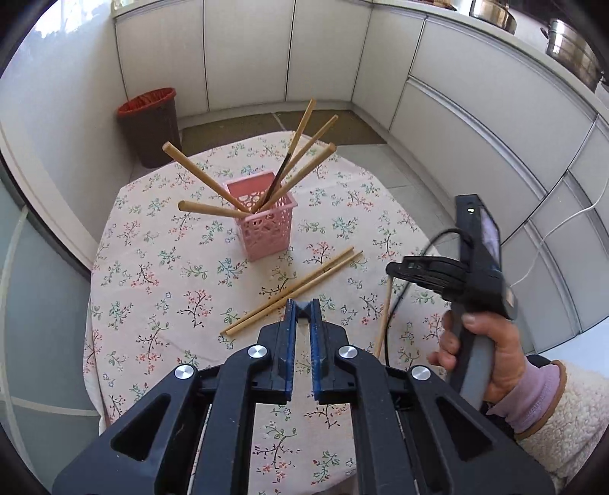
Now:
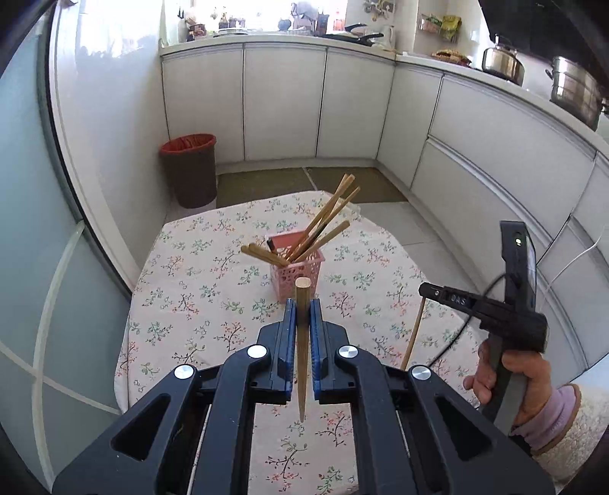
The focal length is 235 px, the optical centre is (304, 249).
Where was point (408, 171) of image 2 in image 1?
[387, 112]
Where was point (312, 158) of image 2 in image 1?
[281, 103]
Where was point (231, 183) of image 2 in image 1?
[196, 136]
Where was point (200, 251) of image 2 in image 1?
[157, 212]
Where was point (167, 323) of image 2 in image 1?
[127, 302]
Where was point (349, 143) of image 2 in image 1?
[322, 85]
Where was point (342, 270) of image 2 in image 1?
[319, 217]
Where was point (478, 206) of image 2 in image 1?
[465, 150]
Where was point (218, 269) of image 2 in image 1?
[177, 229]
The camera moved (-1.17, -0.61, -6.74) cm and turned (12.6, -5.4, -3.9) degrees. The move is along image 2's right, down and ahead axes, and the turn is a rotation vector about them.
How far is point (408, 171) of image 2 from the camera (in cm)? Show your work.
Match in image 1: (387, 112)
Lens distortion: too large to triangulate
Estimated depth ~ 109.3 cm
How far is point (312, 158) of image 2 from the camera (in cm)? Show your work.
Match in image 1: (281, 103)
Lens distortion: too large to triangulate
Estimated depth ~ 129.5 cm
